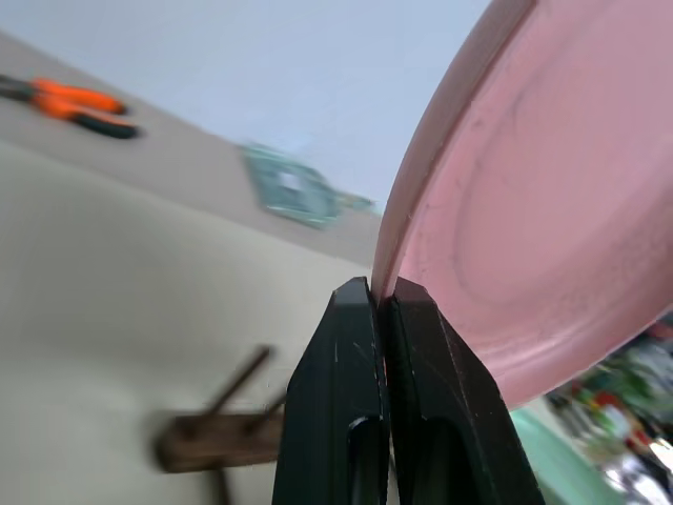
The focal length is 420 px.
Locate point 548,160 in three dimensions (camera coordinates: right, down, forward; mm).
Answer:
(60, -27, 118)

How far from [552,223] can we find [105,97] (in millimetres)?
449

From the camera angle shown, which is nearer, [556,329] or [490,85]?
[490,85]

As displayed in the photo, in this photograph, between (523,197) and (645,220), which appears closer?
(523,197)

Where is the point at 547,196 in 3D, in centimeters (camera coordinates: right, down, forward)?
(6.6, -1.8, 13.0)

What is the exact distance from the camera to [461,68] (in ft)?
0.222

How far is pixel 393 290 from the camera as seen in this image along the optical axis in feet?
0.265

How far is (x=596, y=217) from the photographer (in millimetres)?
162

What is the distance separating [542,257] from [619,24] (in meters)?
0.081

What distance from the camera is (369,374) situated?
63mm

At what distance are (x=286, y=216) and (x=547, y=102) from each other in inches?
17.62

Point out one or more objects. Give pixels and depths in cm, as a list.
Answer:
- plate (546, 209): 13.5 cm
- small green board (294, 190): 56.3 cm

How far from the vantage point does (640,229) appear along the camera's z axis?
17.6 centimetres

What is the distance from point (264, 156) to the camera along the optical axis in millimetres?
601

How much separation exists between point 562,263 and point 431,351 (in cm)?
12.8

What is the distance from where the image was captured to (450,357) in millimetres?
68

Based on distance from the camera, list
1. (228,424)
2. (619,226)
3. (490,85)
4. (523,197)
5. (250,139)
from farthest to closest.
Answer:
1. (250,139)
2. (228,424)
3. (619,226)
4. (523,197)
5. (490,85)

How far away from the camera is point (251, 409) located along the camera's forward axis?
281 mm
